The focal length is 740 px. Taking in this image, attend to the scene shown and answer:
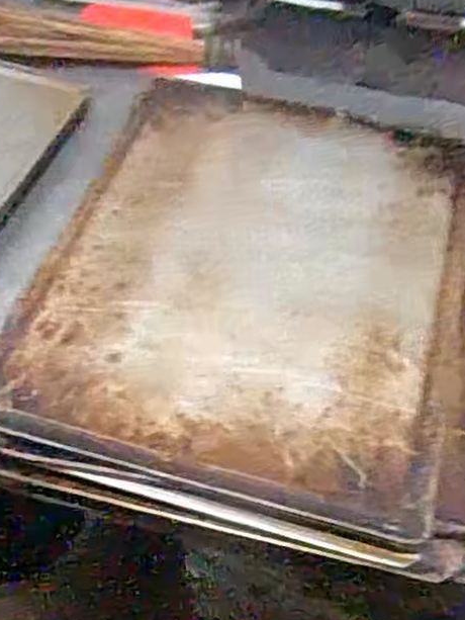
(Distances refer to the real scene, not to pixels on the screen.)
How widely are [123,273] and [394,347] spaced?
0.220 m

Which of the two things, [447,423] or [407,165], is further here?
[407,165]

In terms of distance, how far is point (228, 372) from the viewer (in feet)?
1.782

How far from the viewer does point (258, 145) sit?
72.0 centimetres

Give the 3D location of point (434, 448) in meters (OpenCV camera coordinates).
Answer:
(0.136, 0.096, 0.498)

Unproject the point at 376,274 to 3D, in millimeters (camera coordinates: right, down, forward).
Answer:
(116, -24, 621)

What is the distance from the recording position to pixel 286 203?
670 mm

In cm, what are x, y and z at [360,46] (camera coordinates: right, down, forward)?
(14.0, -28.3, 91.1)

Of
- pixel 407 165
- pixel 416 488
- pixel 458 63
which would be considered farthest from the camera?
pixel 458 63

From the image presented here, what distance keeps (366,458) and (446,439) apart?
0.058 metres

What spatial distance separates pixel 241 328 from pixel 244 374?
4.9cm

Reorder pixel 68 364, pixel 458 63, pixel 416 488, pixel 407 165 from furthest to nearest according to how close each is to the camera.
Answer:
pixel 458 63 → pixel 407 165 → pixel 68 364 → pixel 416 488

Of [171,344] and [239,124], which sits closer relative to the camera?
[171,344]

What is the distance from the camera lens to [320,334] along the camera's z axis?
1.892 feet

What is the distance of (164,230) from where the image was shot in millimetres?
639

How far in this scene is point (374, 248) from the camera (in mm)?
641

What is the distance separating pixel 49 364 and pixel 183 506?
143 mm

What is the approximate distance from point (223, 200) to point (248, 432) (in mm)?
241

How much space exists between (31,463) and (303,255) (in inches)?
11.27

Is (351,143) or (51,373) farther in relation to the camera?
(351,143)

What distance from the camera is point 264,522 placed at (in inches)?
18.53

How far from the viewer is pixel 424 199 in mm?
688

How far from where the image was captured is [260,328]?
0.580 meters
